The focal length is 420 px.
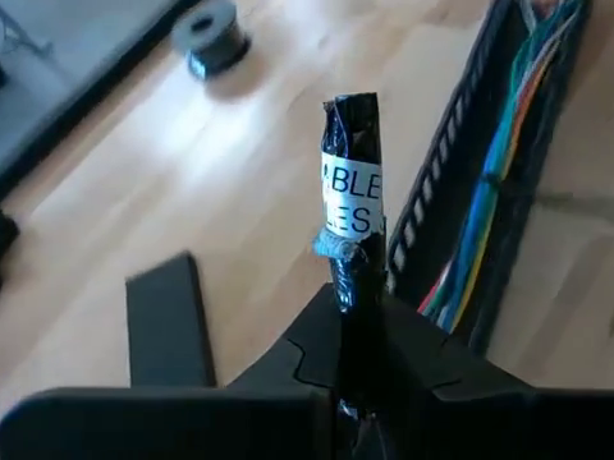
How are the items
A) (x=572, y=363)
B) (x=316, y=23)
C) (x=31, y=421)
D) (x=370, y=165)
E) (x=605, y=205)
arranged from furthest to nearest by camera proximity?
(x=316, y=23)
(x=605, y=205)
(x=572, y=363)
(x=370, y=165)
(x=31, y=421)

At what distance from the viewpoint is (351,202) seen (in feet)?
0.263

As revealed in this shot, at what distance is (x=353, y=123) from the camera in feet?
0.253

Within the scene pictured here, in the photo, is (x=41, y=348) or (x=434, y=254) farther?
(x=41, y=348)

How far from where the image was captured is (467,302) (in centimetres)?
21.0

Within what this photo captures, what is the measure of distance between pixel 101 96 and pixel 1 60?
307.8 centimetres

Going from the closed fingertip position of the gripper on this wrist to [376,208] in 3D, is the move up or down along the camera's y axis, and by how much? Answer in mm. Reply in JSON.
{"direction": "up", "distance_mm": 24}

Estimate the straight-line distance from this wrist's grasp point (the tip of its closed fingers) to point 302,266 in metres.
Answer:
0.145

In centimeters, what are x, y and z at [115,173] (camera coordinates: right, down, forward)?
(-16.9, -5.0, 36.6)

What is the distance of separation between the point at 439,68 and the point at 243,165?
0.160m

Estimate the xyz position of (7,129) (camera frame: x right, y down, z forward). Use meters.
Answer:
(-1.634, -0.547, 2.248)

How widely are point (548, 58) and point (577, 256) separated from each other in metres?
0.141

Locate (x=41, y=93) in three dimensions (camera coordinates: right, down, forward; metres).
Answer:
(-1.491, -0.766, 2.320)

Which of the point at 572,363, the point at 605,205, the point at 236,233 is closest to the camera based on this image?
the point at 572,363

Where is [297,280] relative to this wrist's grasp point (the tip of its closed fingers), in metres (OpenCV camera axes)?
(-0.017, 0.011, 0.141)

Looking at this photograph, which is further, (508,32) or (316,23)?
(316,23)

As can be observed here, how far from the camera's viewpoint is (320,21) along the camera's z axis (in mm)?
379

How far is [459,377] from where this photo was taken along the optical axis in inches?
2.38

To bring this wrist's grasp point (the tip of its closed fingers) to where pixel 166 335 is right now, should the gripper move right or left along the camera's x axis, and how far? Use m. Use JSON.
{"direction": "left", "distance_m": 0.096}

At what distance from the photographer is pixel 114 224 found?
0.332 meters

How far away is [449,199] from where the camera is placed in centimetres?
24.3

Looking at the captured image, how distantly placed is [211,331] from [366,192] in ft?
0.651

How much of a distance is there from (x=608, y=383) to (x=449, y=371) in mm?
160

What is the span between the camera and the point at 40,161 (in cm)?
41.9

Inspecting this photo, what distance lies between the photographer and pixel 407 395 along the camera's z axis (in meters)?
0.064

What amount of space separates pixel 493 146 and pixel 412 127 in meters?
0.055

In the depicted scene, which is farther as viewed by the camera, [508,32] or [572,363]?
[508,32]
